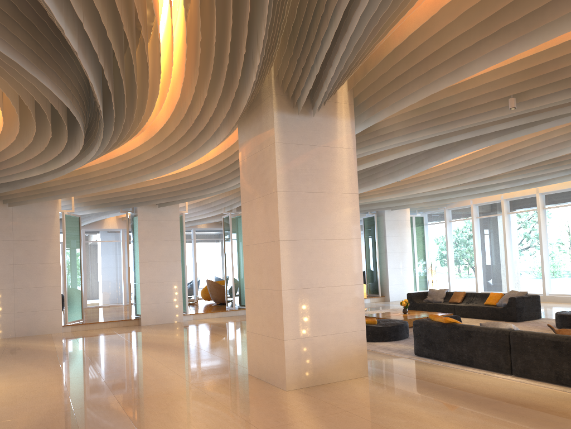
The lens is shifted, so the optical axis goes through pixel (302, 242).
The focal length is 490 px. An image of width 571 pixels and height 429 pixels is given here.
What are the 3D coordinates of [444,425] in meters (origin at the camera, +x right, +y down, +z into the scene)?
(1.32, 1.69, 4.59)

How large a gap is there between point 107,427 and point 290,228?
9.98 feet

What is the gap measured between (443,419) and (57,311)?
480 inches

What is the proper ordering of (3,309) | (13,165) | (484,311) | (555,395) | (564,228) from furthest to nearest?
(564,228), (3,309), (484,311), (13,165), (555,395)

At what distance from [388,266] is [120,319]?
32.3 ft

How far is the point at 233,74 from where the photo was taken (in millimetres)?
5849

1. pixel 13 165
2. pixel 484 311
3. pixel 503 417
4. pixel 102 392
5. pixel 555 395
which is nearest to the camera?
pixel 503 417

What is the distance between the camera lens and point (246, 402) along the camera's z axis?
5.72 metres

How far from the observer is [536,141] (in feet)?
32.4

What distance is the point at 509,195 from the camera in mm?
16972

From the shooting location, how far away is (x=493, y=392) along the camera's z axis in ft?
18.5

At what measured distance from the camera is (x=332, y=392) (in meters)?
5.99

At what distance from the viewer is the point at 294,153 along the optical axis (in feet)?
21.0

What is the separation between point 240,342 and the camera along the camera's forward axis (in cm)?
1044

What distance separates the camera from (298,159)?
6436 mm

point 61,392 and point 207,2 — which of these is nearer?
point 207,2

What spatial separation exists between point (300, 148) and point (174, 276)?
9.75 metres

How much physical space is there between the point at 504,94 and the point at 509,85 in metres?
0.12

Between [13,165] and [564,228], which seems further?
[564,228]

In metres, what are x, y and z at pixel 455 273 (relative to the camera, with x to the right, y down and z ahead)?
(6.03, 1.20, 19.54)

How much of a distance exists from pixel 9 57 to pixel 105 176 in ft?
22.8

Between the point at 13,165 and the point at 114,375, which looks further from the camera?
the point at 13,165

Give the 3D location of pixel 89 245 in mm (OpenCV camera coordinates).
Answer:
(-9103, 102, 21121)
